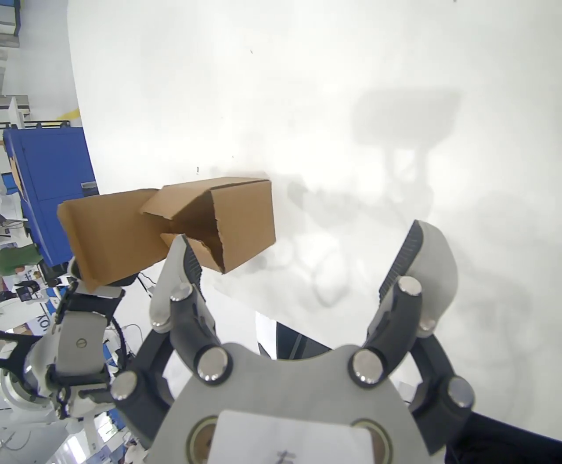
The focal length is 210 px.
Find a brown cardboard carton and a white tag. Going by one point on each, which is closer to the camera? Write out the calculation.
Brown cardboard carton: at (117, 234), depth ≈ 19.8 cm
White tag: at (244, 439), depth ≈ 4.4 cm
Depths: 4.4 < 19.8
Answer: white tag
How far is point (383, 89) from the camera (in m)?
0.159
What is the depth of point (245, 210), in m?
0.208
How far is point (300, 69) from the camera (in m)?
0.186
